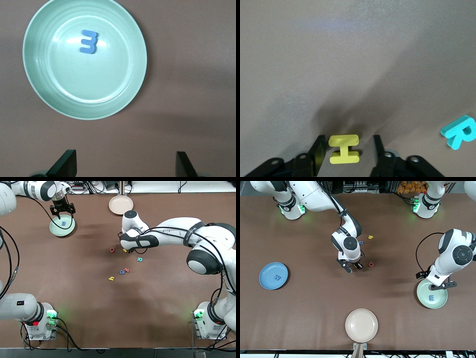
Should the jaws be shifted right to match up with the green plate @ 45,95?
Nope
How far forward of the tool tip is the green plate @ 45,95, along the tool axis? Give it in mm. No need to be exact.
152 millimeters
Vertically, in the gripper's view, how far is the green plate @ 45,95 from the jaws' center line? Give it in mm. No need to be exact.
43 millimeters up
